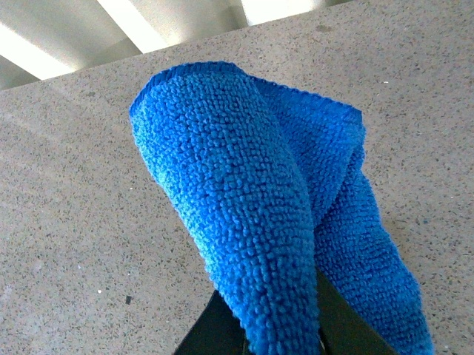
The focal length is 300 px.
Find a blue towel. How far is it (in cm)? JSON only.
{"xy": [255, 159], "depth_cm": 7.8}
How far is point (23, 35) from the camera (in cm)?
32.1
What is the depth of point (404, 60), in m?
0.272
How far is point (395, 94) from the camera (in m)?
0.265
